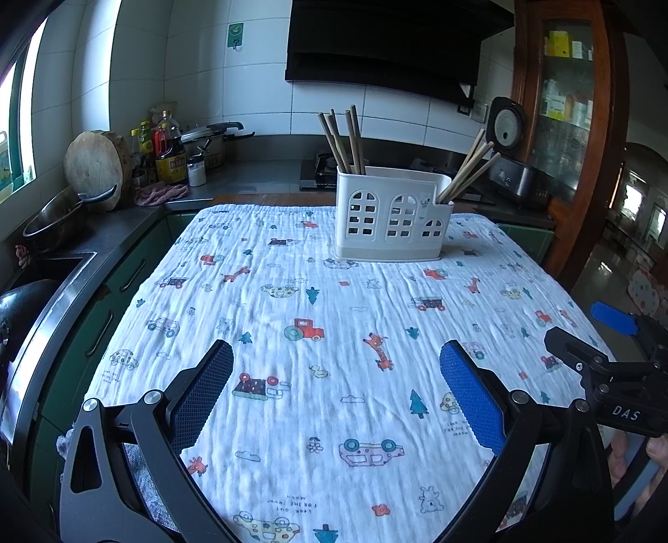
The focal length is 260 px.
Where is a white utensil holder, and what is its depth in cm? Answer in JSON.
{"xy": [388, 215], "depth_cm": 38.0}
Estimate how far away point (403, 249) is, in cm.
41.7
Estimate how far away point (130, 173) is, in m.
0.581
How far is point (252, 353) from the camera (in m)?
0.259
